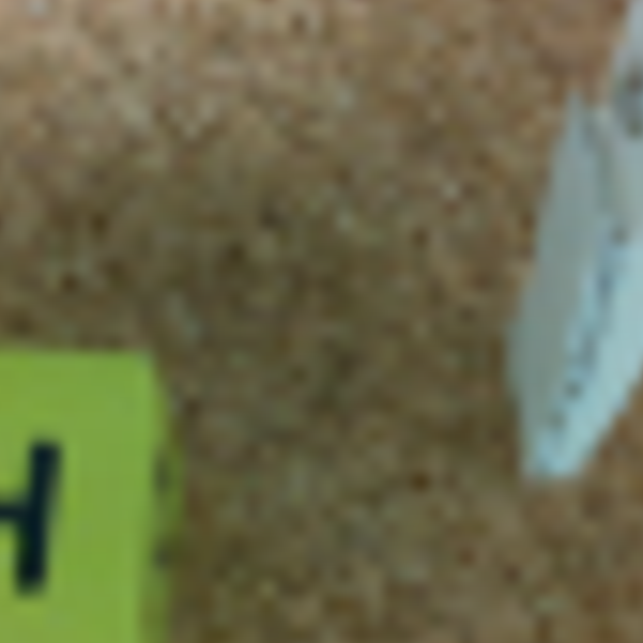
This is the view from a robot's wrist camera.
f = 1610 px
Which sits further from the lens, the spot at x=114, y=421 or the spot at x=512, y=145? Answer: The spot at x=512, y=145
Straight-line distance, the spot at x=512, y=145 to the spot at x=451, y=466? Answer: About 4.3 cm
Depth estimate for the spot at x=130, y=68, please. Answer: About 20.5 cm
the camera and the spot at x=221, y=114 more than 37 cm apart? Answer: No
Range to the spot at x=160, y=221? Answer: About 19.6 cm
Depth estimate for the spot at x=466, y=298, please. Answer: About 19.4 cm
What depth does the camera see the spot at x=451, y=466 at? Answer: About 18.5 cm
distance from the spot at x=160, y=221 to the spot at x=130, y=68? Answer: About 2.2 cm
